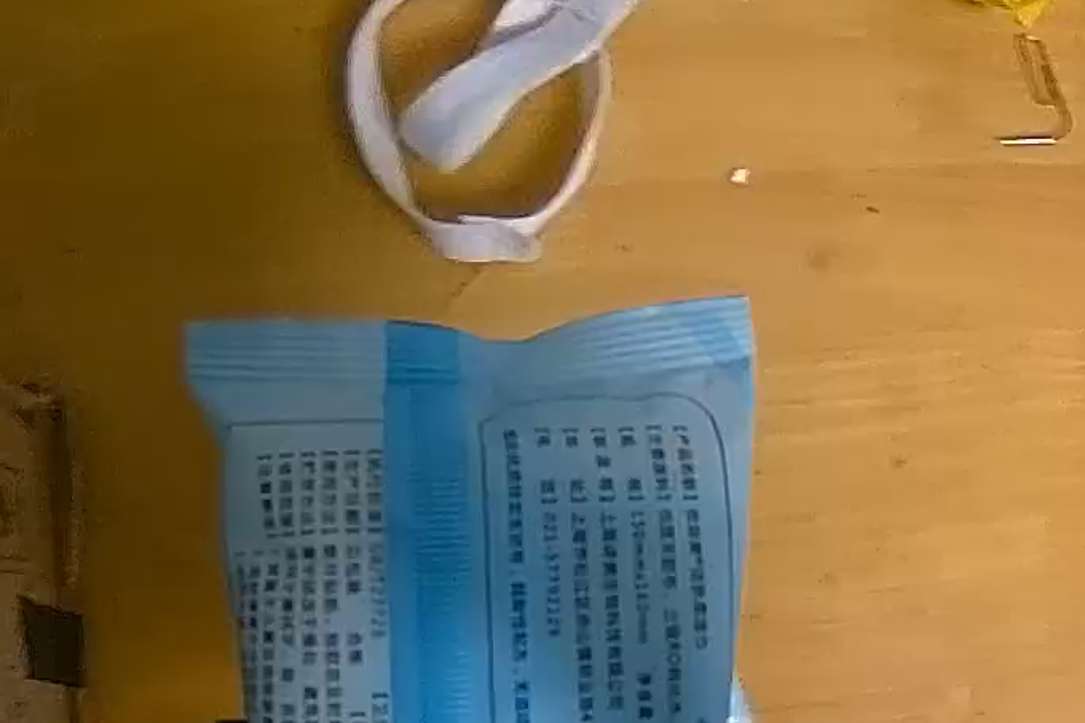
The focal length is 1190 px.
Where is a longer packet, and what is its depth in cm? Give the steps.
Location: (479, 545)
Endpoints: (246, 705), (729, 705)
Size in pixels = 729 − 246 = 483 px
Physical size ≈ 5.1 cm
Distance from the camera = focal length × physical size / size in pixels = 1190 × 5.1 / 483 = 12.6 cm
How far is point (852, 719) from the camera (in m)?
0.209
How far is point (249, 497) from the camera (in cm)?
12.3
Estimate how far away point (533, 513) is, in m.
0.125
